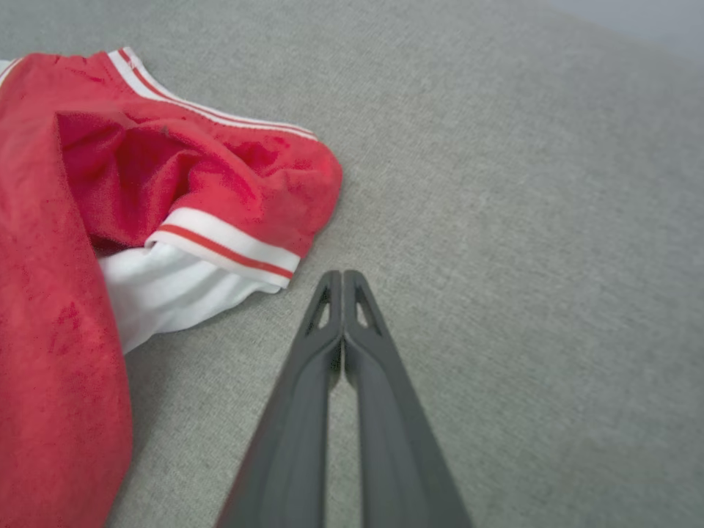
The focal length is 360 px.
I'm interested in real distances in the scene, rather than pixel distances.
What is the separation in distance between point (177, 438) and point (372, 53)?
0.798 ft

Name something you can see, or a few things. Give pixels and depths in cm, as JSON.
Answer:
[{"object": "garment", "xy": [15, 331], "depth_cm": 12.5}, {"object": "red-and-white cuff", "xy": [228, 245], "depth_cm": 13.5}]

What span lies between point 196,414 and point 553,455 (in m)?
0.155

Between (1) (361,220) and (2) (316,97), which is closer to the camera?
(1) (361,220)

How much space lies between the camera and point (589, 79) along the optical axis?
0.720 feet

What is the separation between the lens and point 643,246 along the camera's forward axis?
17.7cm

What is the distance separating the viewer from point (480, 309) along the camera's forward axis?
16.7 cm

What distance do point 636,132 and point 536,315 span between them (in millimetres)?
130

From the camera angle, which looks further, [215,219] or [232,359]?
[232,359]

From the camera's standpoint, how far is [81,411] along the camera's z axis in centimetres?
13.1

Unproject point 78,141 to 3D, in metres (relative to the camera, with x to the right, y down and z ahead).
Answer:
(-0.103, -0.046, 0.128)

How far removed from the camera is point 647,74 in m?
0.224

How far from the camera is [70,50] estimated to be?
240mm

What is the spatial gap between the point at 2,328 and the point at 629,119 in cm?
32.1

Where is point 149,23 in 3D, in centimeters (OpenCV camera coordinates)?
(-14.7, -17.4, 24.6)

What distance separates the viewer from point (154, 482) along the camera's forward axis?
155 mm

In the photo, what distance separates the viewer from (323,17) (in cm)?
24.1

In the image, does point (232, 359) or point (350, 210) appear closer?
point (232, 359)
